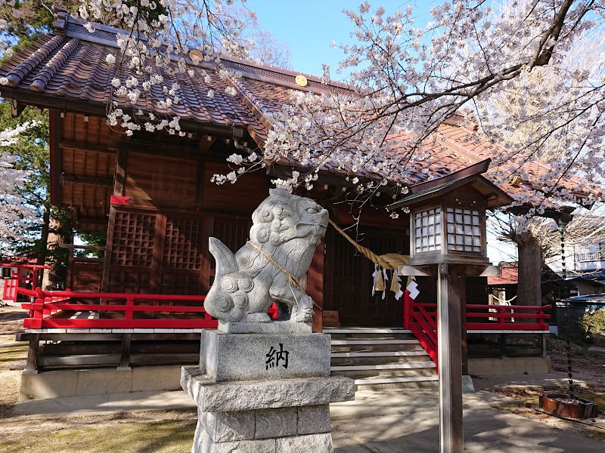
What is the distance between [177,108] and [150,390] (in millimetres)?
5004

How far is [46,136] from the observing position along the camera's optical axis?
17.0m

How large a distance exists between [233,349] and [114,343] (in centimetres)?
503

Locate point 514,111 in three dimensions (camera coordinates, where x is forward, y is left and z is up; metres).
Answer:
(12.55, -6.59, 3.58)

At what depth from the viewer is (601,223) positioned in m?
14.8

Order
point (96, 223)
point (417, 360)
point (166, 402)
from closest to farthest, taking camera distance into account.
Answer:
point (166, 402) → point (417, 360) → point (96, 223)

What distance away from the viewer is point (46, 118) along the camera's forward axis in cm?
1714

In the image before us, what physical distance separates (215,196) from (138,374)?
375cm

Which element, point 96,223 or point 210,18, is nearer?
point 210,18

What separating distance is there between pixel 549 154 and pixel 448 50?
29.4 ft

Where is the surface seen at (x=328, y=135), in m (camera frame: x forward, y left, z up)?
(6.16, -0.40, 1.39)

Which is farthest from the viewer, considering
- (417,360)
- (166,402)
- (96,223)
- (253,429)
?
(96,223)

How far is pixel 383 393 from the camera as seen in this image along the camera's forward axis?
727cm

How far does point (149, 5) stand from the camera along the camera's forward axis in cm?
476

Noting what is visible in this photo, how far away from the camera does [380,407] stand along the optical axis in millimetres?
6422

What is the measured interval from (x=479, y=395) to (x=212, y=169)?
6961 millimetres

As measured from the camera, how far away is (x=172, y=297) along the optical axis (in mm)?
7309

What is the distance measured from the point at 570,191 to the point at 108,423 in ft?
33.7

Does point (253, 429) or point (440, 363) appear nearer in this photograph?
point (253, 429)

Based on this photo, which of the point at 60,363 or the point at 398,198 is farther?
the point at 398,198

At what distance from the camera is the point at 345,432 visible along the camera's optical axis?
17.2ft

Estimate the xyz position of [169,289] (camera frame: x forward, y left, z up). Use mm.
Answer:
(8125, 2683, -1269)

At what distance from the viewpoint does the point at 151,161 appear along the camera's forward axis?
27.4ft
